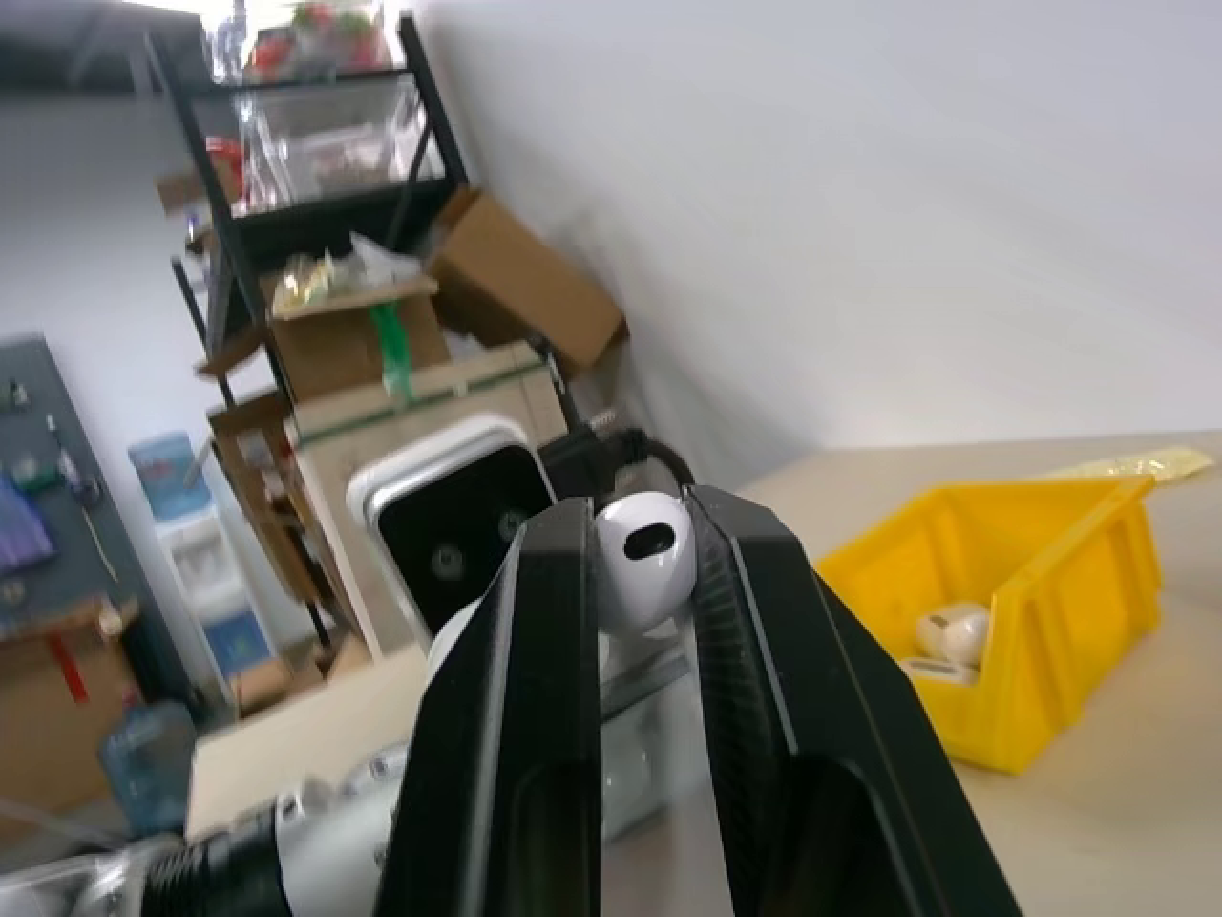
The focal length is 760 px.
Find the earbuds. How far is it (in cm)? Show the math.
Position in the image: (646, 554)
Edges: (644, 494), (649, 629)
Size in pixels = √((649 - 644)² + (629 - 494)²) = 135 px
Actual size ≈ 1.7 cm
Depth = focal length · actual size / size in pixels = 760 · 1.7 / 135 = 9.6 cm
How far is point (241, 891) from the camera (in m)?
0.212
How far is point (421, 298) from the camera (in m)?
1.083
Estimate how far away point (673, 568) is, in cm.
9.2
